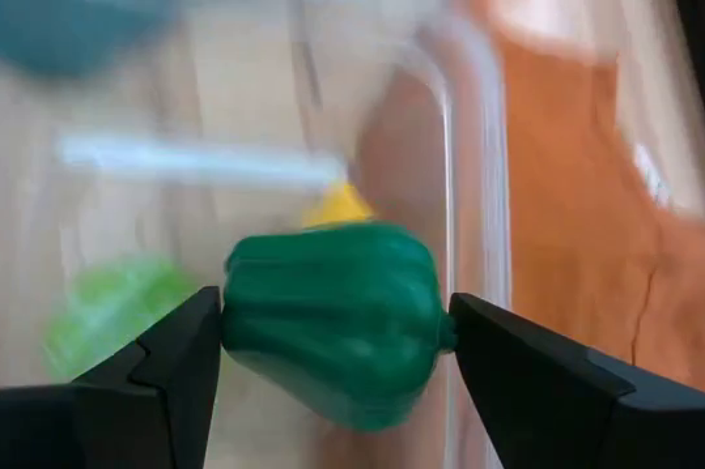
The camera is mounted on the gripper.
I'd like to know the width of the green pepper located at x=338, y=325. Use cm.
Edge to edge, the green pepper located at x=338, y=325 spans 5.5 cm.
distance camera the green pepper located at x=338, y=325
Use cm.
The z-distance from the camera to the green pepper located at x=338, y=325 is 9.3 cm.
